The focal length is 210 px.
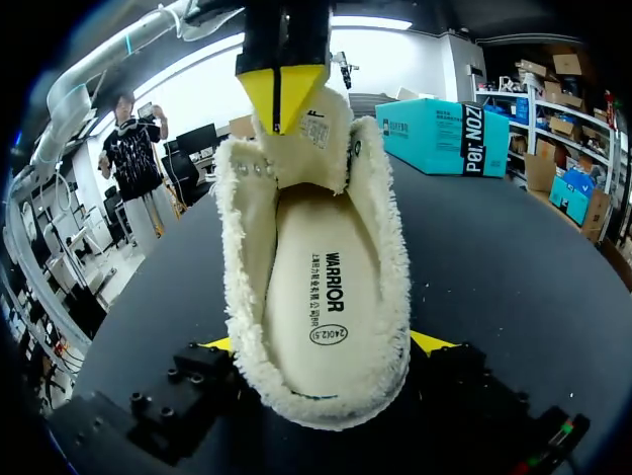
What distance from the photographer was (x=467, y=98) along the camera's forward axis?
2.352m

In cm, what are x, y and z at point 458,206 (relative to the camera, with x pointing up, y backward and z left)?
(4.4, -22.8, -18.3)

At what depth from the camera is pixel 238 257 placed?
9.0 cm

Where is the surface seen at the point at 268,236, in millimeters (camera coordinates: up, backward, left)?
(1, -135, 31)

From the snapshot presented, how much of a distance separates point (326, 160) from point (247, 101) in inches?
138.47

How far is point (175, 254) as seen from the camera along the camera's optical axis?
230 mm

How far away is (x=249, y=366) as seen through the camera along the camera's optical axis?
0.203 ft

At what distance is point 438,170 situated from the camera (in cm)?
33.5

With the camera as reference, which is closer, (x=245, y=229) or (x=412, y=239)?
(x=245, y=229)

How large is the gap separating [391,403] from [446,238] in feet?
0.511

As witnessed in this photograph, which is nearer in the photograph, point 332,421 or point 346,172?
point 332,421

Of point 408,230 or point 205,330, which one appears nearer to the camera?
point 205,330

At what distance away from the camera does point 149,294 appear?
16.9 centimetres

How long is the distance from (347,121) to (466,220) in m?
0.183

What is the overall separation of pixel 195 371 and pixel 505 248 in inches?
9.94

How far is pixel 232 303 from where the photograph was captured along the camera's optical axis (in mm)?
79

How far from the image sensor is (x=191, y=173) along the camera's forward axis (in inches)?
86.76
